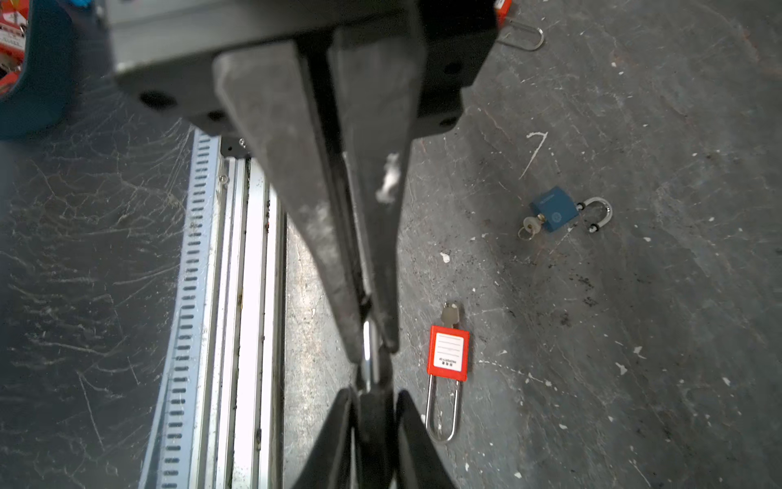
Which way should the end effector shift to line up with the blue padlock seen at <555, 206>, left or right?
Right

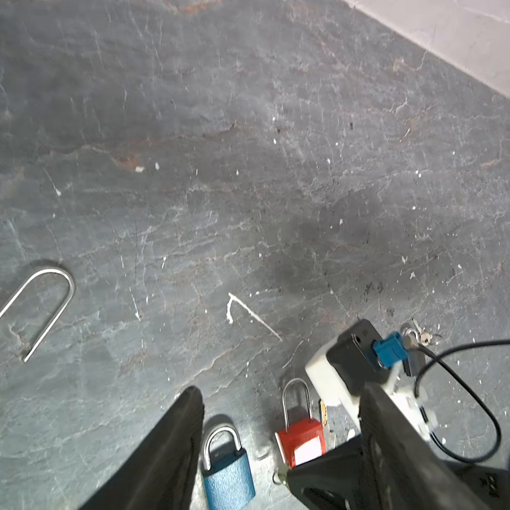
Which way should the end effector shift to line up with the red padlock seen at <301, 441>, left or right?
Right

